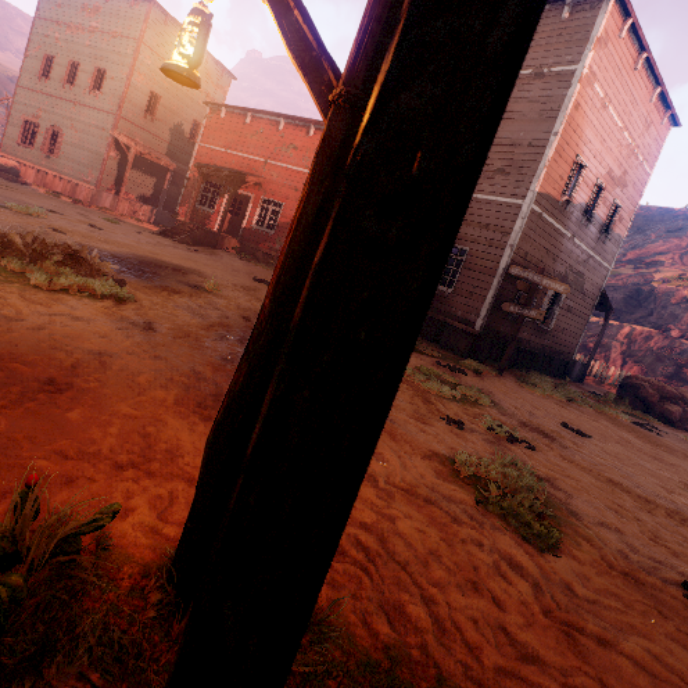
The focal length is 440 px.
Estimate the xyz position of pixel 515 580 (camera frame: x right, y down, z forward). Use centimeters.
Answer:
(117, 161, 328)

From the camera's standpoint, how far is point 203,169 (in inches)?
768

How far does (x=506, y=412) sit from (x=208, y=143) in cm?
2042

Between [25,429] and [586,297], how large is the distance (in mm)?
19272

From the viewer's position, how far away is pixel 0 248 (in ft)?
20.0

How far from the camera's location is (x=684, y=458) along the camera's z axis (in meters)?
10.9

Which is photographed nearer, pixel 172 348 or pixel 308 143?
pixel 172 348

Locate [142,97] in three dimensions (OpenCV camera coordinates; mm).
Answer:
(-11194, -13654, 22906)

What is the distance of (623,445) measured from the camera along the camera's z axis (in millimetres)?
9982

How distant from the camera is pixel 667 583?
4243 mm

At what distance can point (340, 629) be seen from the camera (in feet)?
7.02

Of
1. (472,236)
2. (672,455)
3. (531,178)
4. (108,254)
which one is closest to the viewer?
(108,254)

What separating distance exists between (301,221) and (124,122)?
26.6 meters

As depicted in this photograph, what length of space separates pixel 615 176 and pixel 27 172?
2966cm

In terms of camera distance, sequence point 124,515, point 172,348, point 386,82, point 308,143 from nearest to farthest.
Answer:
1. point 386,82
2. point 124,515
3. point 172,348
4. point 308,143

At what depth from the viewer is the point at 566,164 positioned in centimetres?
1348

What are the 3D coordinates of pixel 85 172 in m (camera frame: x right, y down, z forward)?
(-14.20, -9.42, 22.89)

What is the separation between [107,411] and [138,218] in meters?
22.6

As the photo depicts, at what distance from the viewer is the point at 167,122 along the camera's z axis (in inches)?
993

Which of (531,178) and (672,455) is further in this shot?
(531,178)

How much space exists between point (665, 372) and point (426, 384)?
23.1 m

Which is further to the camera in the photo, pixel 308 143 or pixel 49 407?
pixel 308 143

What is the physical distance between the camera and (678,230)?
4709 cm
